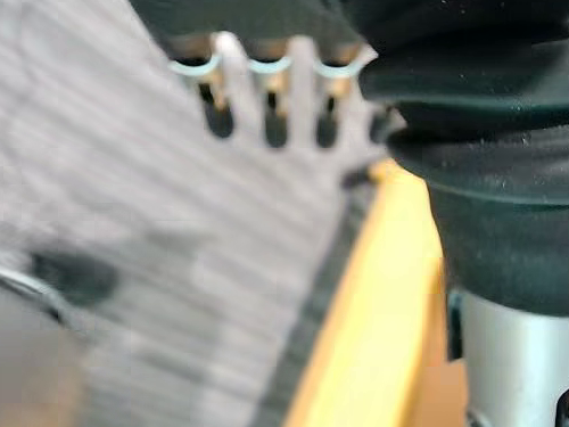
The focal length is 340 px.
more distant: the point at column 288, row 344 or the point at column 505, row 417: the point at column 288, row 344
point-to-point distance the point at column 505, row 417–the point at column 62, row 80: 65.3 centimetres
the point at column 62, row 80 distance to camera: 53.5 centimetres
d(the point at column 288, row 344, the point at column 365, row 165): 46.4 centimetres
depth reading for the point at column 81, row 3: 56.5 centimetres
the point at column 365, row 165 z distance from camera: 86.5 centimetres
